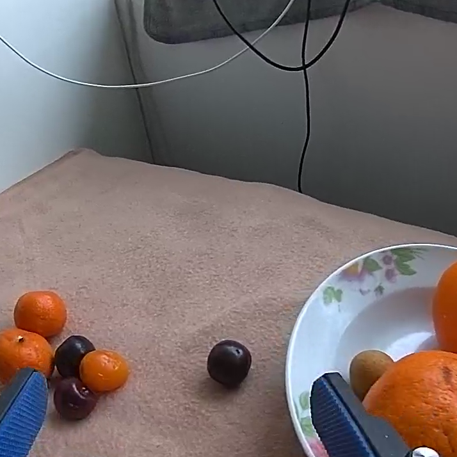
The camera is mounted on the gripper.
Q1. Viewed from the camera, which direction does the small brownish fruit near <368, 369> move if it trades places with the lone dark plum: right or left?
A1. Left

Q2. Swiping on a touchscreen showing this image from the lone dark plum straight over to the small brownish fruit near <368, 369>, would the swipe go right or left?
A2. Right

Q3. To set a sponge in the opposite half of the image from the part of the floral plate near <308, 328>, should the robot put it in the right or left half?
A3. Left

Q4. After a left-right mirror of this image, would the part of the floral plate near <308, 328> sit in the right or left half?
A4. Left

